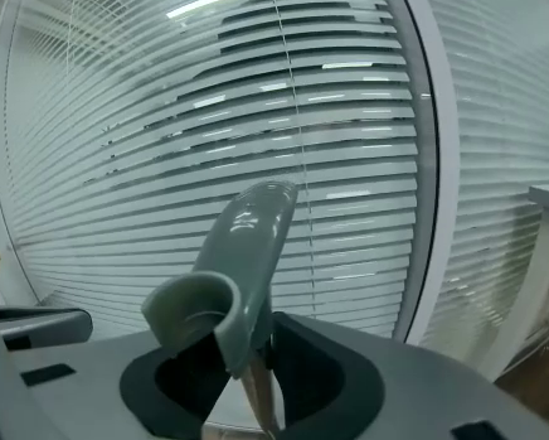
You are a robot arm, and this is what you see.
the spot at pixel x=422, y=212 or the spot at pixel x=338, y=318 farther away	the spot at pixel x=338, y=318
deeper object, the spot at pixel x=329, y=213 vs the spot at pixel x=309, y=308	the spot at pixel x=309, y=308
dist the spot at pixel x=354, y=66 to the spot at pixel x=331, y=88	4.2 centimeters
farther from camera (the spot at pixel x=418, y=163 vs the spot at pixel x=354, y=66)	the spot at pixel x=418, y=163
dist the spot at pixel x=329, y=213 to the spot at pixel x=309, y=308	16.3 centimeters
